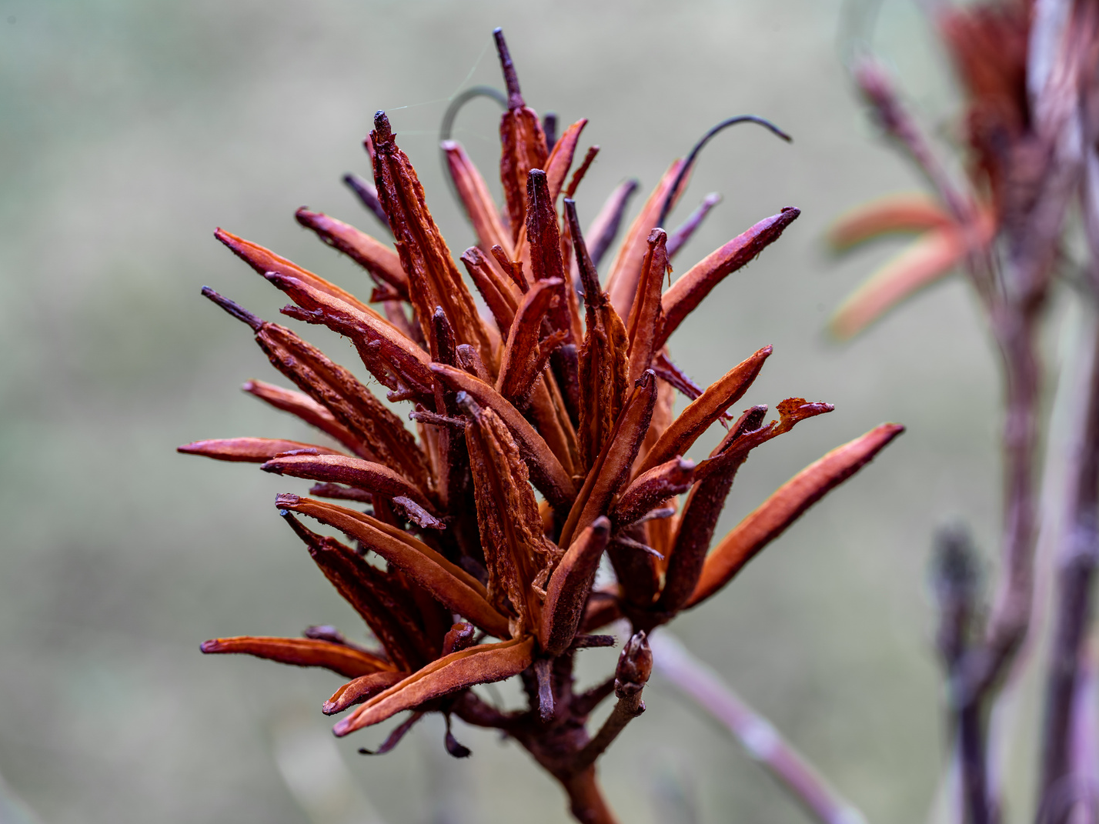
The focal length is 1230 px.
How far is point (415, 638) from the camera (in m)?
0.087
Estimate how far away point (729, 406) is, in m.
0.081
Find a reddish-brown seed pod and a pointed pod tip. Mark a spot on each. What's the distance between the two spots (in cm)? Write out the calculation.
Reddish-brown seed pod: pixel (788, 508), depth ≈ 8.9 cm
Pointed pod tip: pixel (509, 71), depth ≈ 9.0 cm
Difference in the image plane ≈ 3.8 cm
Depth difference = 9.0 - 8.9 = 0.1 cm
Distance = √(difference in the image plane² + depth difference²) = √(3.8² + 0.1²) = 3.8 cm
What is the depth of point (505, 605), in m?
0.085
